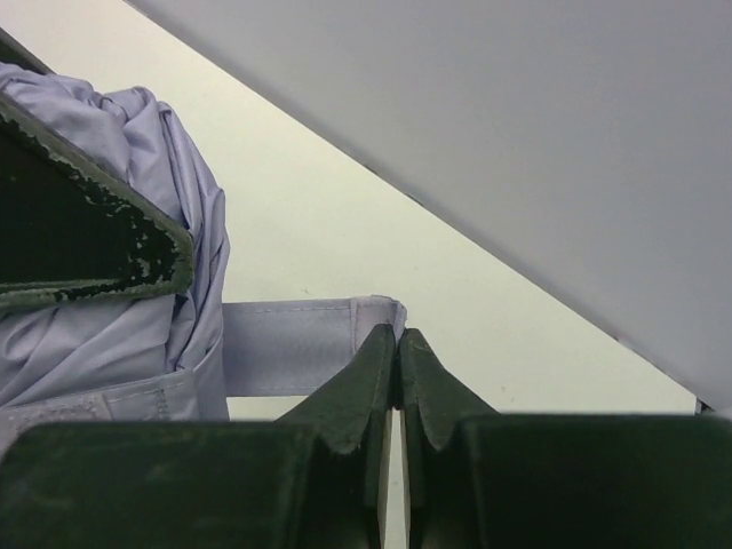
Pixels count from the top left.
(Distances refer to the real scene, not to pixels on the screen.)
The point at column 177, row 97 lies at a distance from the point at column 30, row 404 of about 24.1 inches.
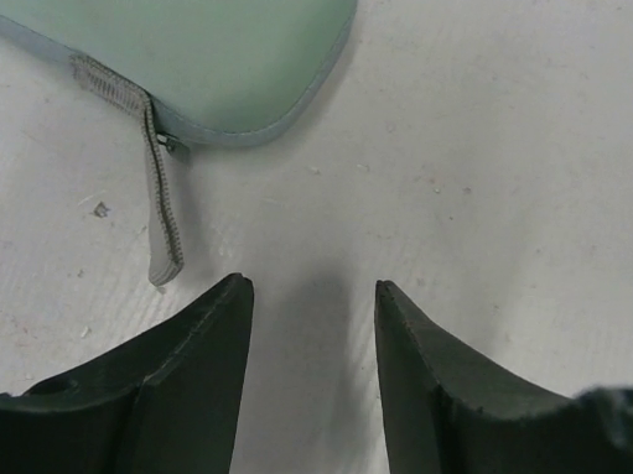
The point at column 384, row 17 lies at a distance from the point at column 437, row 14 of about 0.8 inches.
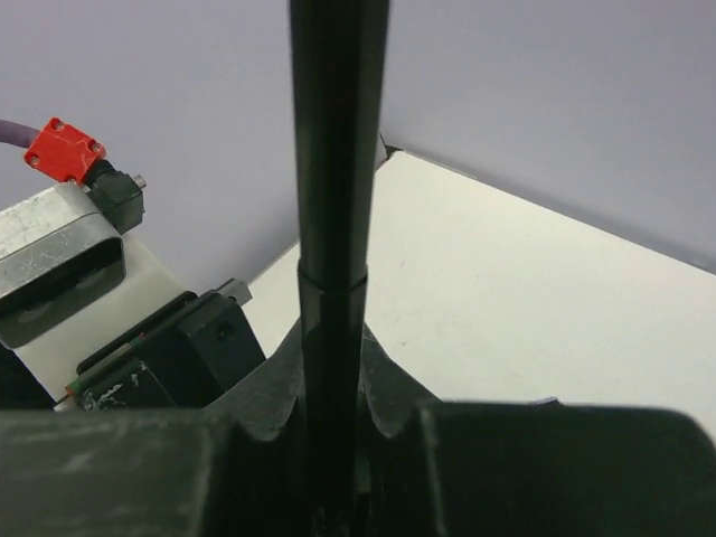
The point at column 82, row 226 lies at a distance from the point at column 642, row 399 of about 21.3 inches.
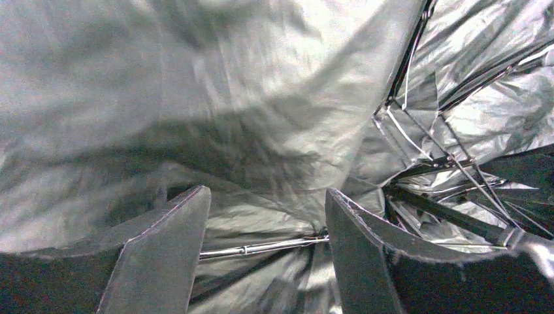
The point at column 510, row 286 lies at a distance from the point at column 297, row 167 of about 6.2 inches.
